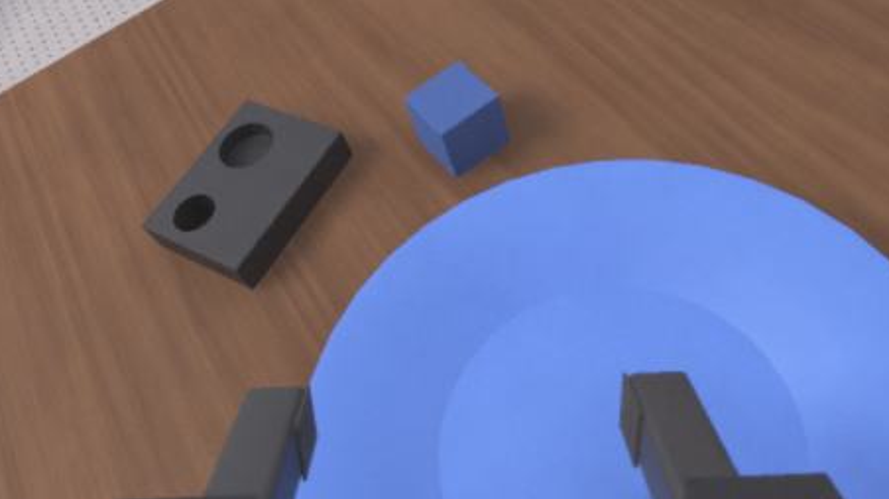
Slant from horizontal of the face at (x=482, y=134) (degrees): 90 degrees
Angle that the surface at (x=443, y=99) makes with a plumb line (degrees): 90 degrees
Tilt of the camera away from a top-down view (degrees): 35 degrees
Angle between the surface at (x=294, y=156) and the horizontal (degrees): 0 degrees
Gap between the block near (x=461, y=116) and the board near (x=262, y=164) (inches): 1 inch
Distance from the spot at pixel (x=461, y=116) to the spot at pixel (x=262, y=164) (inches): 3 inches
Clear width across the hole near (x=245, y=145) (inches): 1 inch
